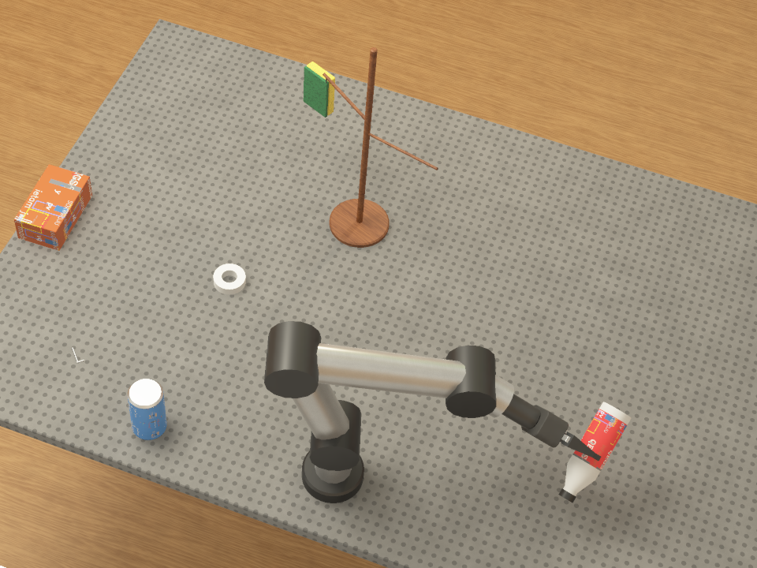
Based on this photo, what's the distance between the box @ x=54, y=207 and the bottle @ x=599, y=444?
122 centimetres.
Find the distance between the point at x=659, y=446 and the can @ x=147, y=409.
99 centimetres.
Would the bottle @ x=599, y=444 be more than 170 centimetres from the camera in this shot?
Yes.
